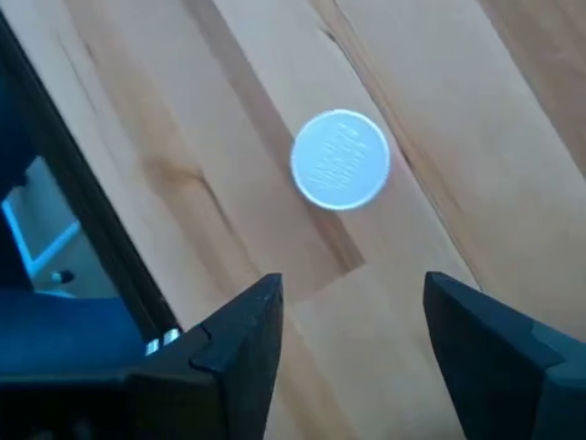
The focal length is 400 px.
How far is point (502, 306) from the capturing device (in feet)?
0.263

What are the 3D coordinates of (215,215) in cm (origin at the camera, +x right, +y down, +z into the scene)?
(-3.5, -0.2, 18.7)

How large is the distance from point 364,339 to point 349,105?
0.332 ft

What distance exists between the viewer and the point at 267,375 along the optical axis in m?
0.085

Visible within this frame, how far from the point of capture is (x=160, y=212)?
0.640 feet

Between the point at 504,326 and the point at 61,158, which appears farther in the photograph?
the point at 61,158

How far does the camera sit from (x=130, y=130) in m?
0.195

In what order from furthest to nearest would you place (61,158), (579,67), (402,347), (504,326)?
(61,158)
(402,347)
(579,67)
(504,326)

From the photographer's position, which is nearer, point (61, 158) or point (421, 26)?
point (421, 26)

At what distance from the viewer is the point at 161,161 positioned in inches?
7.55

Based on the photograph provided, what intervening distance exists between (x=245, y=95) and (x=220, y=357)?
0.451ft

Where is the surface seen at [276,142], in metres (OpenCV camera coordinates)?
(-0.007, -0.034, 0.175)

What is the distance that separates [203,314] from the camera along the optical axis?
0.637ft

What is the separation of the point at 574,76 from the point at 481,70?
3.3 centimetres

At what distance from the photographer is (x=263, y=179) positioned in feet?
0.585

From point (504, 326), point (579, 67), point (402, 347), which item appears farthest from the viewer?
point (402, 347)

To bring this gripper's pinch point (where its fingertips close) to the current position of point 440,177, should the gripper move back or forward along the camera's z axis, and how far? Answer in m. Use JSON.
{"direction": "forward", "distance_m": 0.049}

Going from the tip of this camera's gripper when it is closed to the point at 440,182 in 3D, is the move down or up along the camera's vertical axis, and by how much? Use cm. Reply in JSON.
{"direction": "up", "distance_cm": 3.4}

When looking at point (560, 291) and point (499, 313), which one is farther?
point (560, 291)

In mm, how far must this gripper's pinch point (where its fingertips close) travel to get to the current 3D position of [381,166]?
34

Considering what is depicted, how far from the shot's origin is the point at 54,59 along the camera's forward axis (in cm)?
20.2

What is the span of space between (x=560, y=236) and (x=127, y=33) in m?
0.208

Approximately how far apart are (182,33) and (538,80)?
0.151 metres

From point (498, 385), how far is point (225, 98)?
0.507 ft

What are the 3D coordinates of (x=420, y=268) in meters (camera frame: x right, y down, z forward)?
(0.054, 0.020, 0.163)

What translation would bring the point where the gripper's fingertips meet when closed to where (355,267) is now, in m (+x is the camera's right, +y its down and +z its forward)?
(0.009, 0.002, 0.063)

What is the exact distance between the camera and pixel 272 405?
188mm
